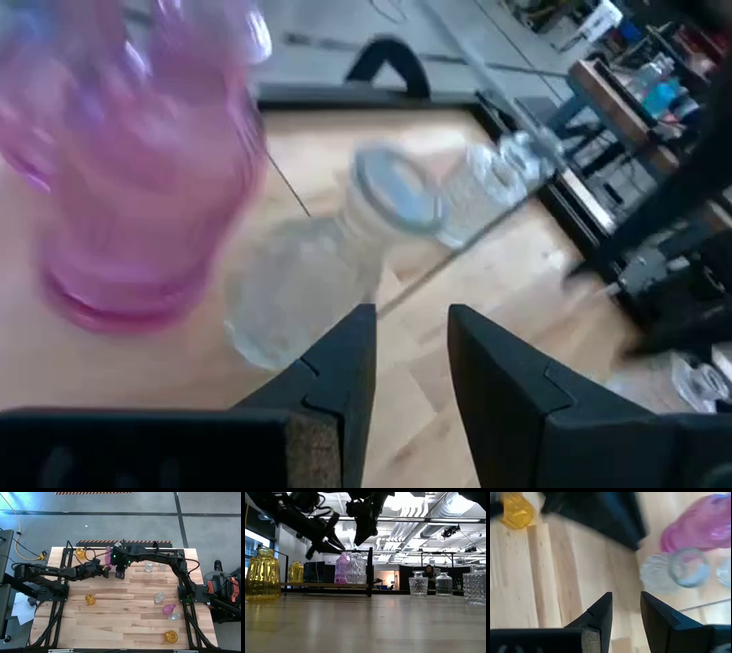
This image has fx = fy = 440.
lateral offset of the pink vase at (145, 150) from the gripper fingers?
8.2cm to the left
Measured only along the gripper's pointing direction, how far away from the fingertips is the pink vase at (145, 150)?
4.0cm
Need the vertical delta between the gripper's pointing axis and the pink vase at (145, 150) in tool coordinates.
3.8cm up
